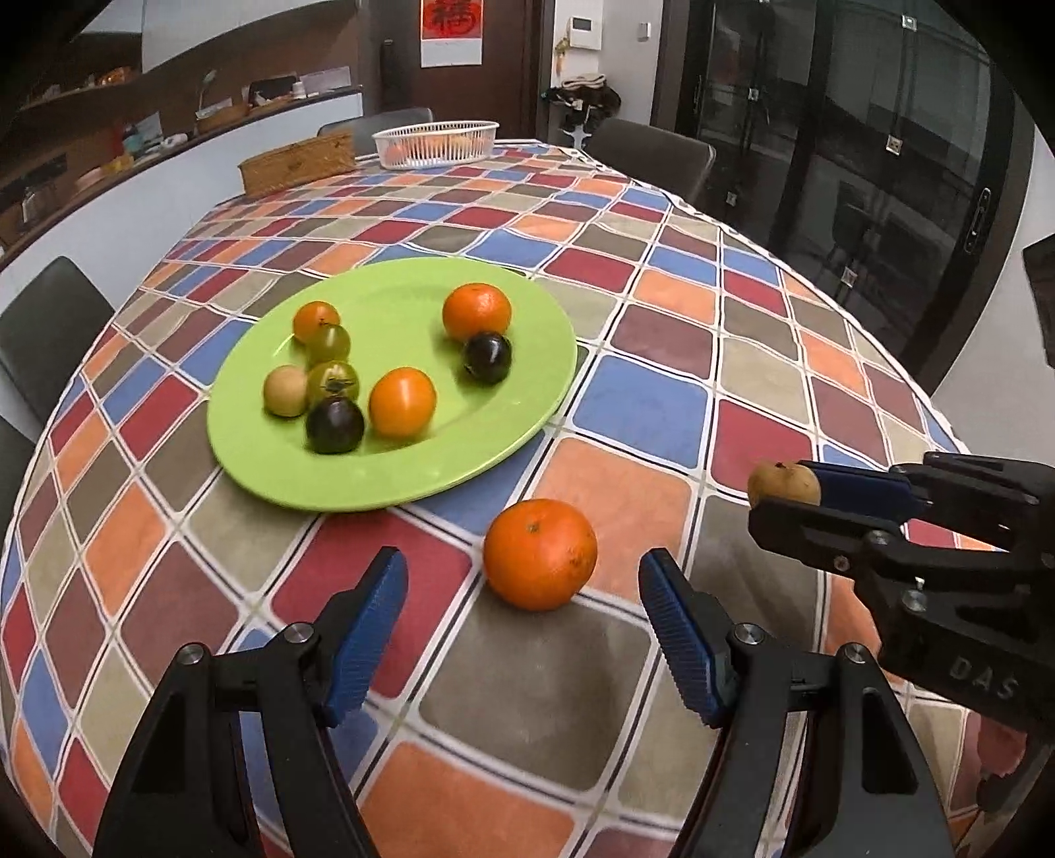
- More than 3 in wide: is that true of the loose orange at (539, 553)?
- no
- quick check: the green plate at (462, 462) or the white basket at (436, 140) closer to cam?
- the green plate
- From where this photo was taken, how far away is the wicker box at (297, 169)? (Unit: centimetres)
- 59 cm
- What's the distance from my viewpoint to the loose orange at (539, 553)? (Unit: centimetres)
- 13 cm
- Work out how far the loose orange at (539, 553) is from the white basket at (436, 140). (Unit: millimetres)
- 748 mm
